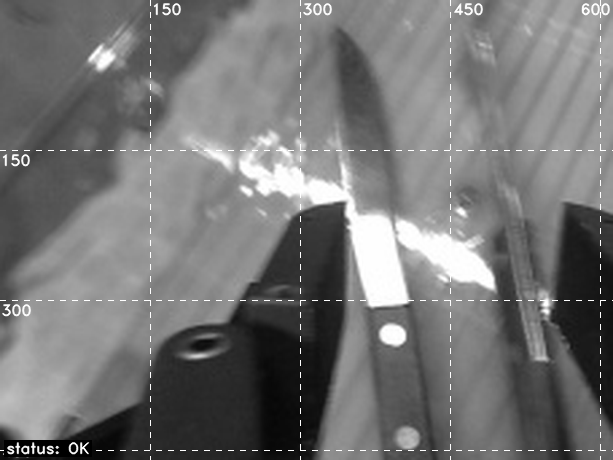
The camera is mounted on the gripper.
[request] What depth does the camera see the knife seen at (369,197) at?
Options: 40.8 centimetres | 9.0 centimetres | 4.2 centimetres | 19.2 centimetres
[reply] 19.2 centimetres
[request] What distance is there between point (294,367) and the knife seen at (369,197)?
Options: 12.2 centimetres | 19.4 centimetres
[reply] 12.2 centimetres
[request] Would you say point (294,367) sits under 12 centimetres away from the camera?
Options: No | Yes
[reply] Yes
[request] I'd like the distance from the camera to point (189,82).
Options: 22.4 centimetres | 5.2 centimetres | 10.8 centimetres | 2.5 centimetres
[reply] 22.4 centimetres
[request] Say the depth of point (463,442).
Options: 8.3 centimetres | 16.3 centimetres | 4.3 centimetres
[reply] 16.3 centimetres
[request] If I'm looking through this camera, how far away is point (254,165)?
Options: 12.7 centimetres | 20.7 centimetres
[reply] 20.7 centimetres
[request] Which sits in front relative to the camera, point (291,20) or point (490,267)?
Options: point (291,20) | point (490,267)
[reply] point (490,267)
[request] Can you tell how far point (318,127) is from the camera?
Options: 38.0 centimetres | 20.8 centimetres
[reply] 20.8 centimetres
